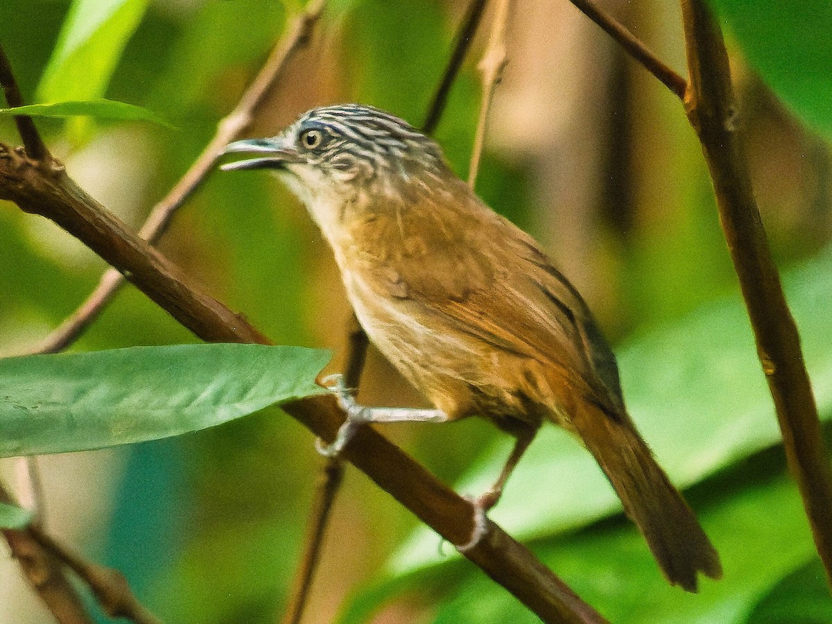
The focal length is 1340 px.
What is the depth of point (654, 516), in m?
0.25
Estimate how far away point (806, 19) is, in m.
0.20
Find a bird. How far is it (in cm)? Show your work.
Pixel: (466, 312)
Edges: (296, 120), (712, 574)
Apparent size = √((712 - 296)² + (574 - 120)²) = 616 px
True size ≈ 12.3 cm
Depth = focal length × true size / apparent size = 1340 × 12.3 / 616 = 26.8 cm
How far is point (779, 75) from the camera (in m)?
0.21
